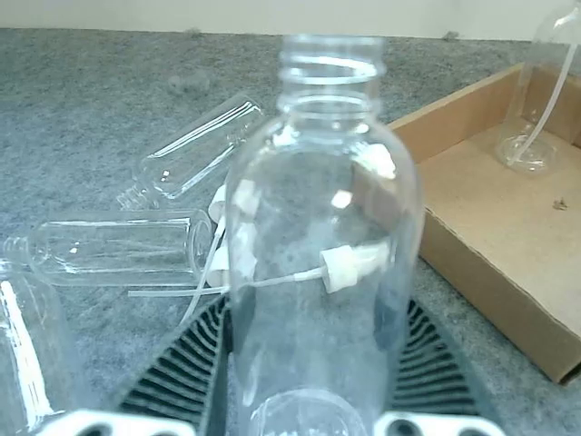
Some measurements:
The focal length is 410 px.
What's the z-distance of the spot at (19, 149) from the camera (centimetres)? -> Its depth is about 34.0 centimetres.
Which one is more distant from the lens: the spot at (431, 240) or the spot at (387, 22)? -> the spot at (387, 22)
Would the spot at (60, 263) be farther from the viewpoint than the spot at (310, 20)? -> No
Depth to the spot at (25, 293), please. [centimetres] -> I'd estimate 23.9 centimetres.
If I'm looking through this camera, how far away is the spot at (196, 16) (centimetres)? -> Its depth is about 44.9 centimetres.
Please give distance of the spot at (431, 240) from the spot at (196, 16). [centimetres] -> Estimated: 37.9 centimetres.
